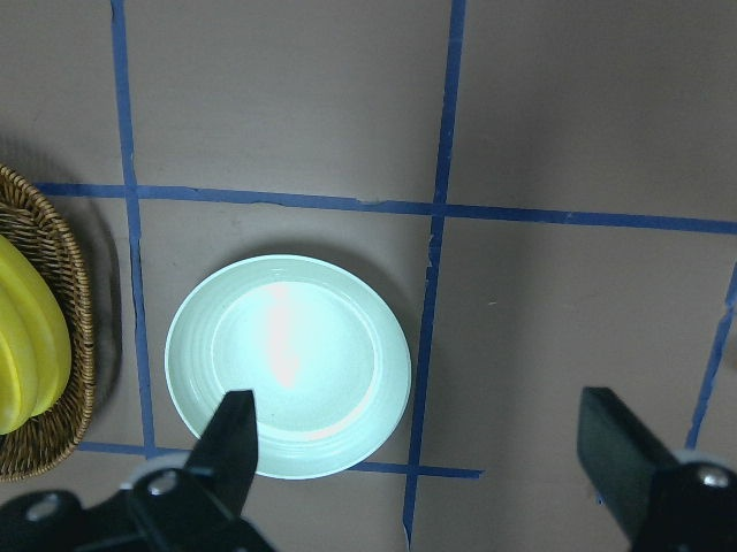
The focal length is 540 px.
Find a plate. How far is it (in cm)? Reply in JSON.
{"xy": [290, 328], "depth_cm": 43.7}
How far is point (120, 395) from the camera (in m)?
0.469
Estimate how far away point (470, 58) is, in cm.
38.1
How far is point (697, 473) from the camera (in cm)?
10.3
